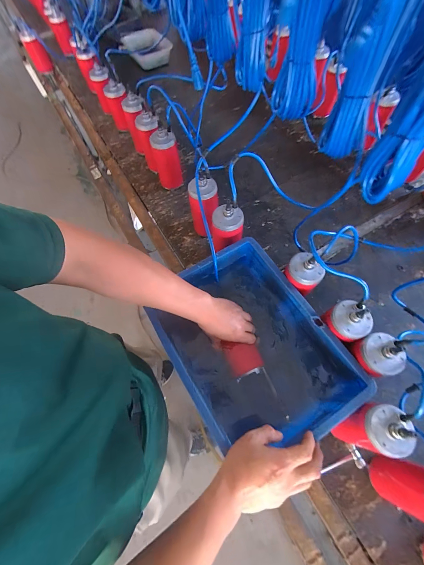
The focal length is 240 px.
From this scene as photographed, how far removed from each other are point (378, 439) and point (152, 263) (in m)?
0.457

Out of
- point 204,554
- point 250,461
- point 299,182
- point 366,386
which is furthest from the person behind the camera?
point 299,182

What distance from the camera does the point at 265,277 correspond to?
564mm

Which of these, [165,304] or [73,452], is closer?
[73,452]

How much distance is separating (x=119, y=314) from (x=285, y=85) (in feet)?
4.083

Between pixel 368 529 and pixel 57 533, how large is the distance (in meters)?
0.580

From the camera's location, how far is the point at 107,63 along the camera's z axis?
0.809 metres

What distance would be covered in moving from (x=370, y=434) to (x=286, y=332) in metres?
0.222

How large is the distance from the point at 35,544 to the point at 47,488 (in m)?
0.030

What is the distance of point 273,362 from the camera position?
0.536 meters

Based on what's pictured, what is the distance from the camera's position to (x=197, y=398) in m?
0.455

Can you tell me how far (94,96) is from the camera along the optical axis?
1035 millimetres

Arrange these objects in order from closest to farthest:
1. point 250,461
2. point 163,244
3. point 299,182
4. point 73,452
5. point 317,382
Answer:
point 73,452 → point 250,461 → point 317,382 → point 163,244 → point 299,182

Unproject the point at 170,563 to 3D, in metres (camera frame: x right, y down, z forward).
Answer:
(-0.048, 0.325, 0.282)

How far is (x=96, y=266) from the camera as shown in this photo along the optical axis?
347 mm

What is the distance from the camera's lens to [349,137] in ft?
1.291

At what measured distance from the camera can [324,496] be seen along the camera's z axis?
0.492m

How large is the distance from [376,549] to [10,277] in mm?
749

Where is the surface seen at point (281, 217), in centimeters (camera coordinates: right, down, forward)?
(21.8, -20.6, 76.9)

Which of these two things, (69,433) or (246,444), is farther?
(246,444)

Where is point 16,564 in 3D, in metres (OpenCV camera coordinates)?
(-0.123, 0.179, 0.154)

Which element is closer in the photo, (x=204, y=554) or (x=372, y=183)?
(x=204, y=554)

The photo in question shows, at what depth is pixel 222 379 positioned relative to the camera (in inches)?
20.62
